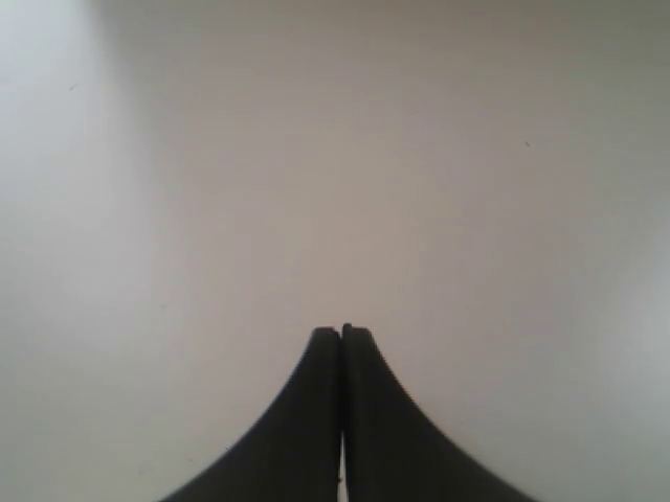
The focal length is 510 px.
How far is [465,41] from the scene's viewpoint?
490 millimetres

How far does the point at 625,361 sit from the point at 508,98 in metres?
0.241

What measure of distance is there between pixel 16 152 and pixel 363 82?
0.876 ft

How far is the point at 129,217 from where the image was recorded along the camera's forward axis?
1.067 feet

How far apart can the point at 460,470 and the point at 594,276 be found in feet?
0.880

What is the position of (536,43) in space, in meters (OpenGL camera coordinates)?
(0.192, 0.174, -0.490)

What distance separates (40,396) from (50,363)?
1.7cm

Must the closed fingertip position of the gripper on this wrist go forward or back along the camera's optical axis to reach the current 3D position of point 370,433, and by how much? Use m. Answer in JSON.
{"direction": "back", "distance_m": 0.045}

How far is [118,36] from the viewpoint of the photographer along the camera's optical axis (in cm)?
47.1

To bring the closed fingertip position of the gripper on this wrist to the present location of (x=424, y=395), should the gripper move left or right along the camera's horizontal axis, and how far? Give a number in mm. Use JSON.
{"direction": "right", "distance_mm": 41}

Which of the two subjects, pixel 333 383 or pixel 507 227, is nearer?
pixel 333 383

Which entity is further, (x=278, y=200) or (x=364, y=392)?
(x=278, y=200)

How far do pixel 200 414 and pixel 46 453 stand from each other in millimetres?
65

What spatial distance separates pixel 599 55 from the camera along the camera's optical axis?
18.82 inches

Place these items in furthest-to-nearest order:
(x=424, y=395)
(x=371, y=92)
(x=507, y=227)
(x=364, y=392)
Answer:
(x=371, y=92)
(x=507, y=227)
(x=424, y=395)
(x=364, y=392)

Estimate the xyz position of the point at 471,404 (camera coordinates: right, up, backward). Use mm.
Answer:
(65, -82, -242)

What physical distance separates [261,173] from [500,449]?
223 mm

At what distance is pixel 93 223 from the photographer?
32.0 cm

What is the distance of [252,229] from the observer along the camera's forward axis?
31.9 cm

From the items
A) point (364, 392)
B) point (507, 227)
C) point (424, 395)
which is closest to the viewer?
point (364, 392)

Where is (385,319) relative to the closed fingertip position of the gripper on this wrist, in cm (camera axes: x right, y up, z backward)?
(2.6, -1.7, -15.4)

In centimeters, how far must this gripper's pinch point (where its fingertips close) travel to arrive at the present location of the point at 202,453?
13.8

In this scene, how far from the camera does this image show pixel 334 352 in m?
0.101

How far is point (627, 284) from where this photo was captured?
0.294 meters

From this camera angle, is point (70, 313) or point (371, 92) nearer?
point (70, 313)

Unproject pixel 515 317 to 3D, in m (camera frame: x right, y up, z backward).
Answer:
(0.097, -0.048, -0.277)

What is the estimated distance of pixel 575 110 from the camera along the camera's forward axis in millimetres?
418
